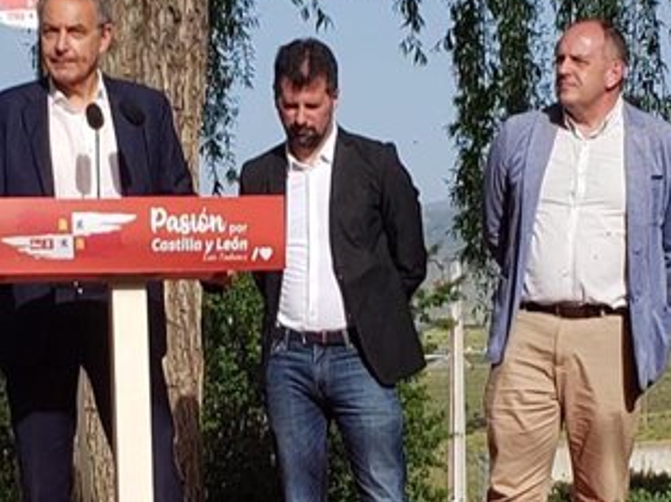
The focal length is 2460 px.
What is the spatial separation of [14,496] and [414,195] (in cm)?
1315

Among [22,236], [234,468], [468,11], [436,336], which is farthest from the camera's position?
[436,336]

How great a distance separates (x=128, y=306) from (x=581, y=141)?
1.40m

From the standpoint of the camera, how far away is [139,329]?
20.4 ft

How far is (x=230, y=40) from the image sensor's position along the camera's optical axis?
11.5m

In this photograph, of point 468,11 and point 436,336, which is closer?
point 468,11

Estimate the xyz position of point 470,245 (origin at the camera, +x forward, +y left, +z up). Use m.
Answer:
(10.47, -0.57, 0.02)

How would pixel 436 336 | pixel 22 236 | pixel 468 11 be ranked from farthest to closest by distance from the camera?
1. pixel 436 336
2. pixel 468 11
3. pixel 22 236

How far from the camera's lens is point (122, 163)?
649 centimetres

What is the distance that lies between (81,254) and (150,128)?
72 cm

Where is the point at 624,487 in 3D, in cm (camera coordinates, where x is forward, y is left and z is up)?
(698, -82, -67)

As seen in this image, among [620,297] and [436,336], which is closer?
[620,297]

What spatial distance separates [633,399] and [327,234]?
3.25 feet

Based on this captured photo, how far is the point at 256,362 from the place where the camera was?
1574cm

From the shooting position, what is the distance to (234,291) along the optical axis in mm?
16401

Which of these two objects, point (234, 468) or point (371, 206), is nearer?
point (371, 206)

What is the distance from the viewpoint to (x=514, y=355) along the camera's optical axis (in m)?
6.85

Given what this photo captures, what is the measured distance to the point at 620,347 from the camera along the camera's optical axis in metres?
6.80

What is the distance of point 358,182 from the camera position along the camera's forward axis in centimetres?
670

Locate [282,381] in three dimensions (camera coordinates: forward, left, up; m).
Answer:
(6.71, 0.14, -0.36)

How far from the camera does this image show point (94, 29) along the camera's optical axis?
249 inches

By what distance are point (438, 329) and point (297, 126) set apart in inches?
541

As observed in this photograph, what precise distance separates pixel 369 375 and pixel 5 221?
130 cm
